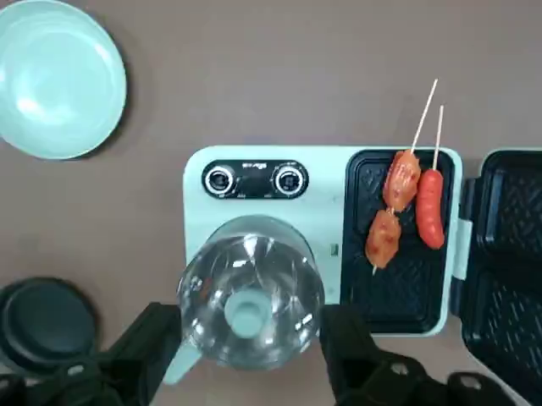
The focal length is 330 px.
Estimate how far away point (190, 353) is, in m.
0.384
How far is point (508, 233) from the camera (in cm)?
35.5
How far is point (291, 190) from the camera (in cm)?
40.9
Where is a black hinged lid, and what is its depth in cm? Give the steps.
Position in the image: (500, 304)
Endpoints: (496, 151), (496, 374)
Span in the image = 374 - 151 = 223 px
Real span ≈ 25.3 cm
Distance = focal length × real span / span in the image = 330 × 25.3 / 223 = 37.4 cm
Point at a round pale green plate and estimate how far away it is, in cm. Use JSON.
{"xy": [63, 74], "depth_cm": 43.6}
